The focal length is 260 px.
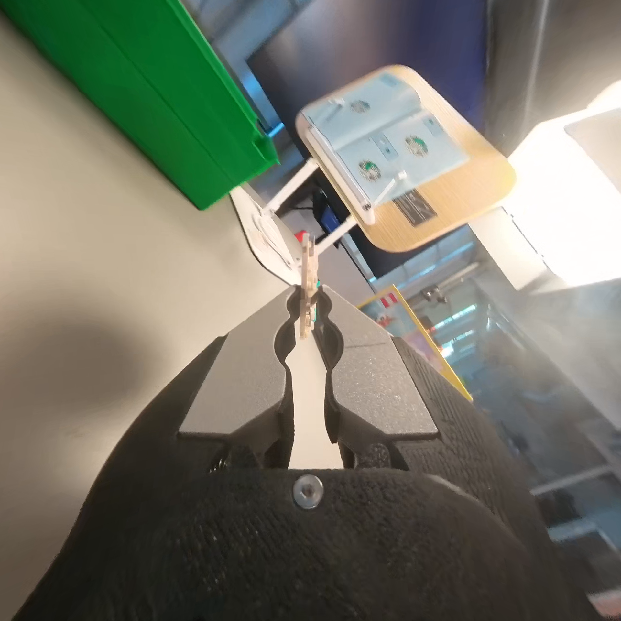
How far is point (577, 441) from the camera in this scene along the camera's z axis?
164.78 inches

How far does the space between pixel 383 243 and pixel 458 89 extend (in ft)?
5.02

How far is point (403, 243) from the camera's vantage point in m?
0.37

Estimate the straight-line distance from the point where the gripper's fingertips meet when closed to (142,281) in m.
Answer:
0.11

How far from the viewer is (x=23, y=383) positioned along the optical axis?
92mm

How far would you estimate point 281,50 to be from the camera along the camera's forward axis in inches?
40.80

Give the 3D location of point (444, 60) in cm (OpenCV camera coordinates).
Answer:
(62.2, -116.1, 120.9)

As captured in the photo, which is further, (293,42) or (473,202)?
(293,42)

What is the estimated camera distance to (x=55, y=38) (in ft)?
0.65

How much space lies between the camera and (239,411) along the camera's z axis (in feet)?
0.23

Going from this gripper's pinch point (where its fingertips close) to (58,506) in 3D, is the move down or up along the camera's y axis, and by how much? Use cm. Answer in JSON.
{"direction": "down", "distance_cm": 7.6}

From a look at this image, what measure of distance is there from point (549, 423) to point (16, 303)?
6265 millimetres

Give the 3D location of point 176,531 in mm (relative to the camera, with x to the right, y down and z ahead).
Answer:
(-23, 38, 45)

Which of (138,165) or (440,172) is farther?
(440,172)

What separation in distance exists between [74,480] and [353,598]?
0.337 feet

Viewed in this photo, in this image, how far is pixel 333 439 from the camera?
0.25 m

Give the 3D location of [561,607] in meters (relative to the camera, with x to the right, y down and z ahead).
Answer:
(0.038, 0.045, 0.039)

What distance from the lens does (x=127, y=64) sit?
21.0 centimetres

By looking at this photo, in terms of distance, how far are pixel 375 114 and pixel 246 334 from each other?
0.49m

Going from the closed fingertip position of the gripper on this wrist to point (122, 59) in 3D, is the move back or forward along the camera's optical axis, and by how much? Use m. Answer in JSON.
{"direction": "forward", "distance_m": 0.054}

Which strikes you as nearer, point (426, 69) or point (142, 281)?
point (142, 281)

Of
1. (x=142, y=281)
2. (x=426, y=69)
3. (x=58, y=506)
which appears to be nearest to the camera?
(x=58, y=506)

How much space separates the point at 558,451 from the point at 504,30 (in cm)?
573.7

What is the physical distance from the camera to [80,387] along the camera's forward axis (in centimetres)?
10.6

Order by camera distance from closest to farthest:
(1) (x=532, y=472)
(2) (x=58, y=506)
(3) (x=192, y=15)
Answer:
(2) (x=58, y=506) → (3) (x=192, y=15) → (1) (x=532, y=472)

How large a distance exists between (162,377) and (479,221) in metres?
0.67

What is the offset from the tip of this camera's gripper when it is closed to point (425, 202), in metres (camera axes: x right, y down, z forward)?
(0.170, -0.145, 0.232)
